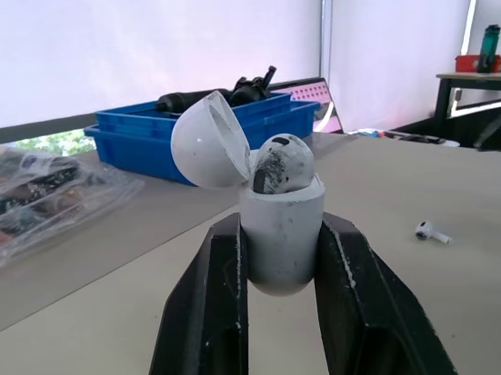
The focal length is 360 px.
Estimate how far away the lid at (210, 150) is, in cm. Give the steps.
True size: about 1.9 cm
Endpoints: (188, 109), (230, 185)
Size in the image = sqrt((230 - 188)^2 + (185 - 109)^2) = 87 px
Distance = focal length * true size / size in the image = 360 * 1.9 / 87 = 7.9 cm
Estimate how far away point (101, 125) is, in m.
0.521
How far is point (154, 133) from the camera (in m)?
0.463
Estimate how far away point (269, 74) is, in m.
0.597
